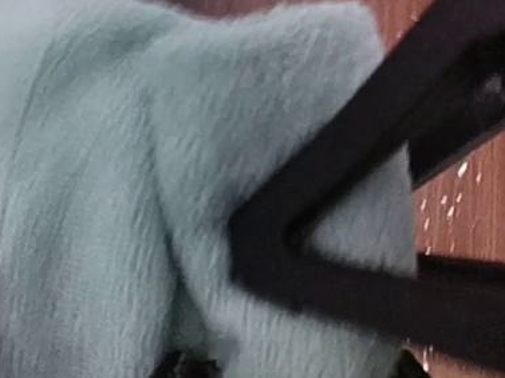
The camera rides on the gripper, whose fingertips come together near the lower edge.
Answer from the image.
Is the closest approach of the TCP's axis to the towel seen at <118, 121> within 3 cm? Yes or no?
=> No.
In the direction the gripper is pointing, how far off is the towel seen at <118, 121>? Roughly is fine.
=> 2 cm.
